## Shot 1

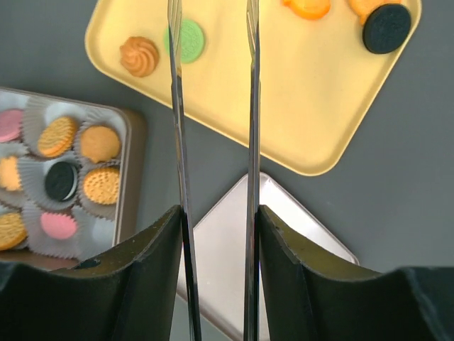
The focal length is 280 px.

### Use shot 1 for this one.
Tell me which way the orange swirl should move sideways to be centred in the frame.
right

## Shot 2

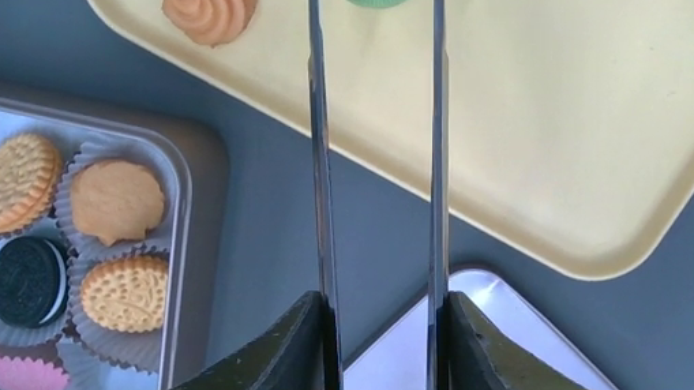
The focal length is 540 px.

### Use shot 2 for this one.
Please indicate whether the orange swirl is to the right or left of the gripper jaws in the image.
left

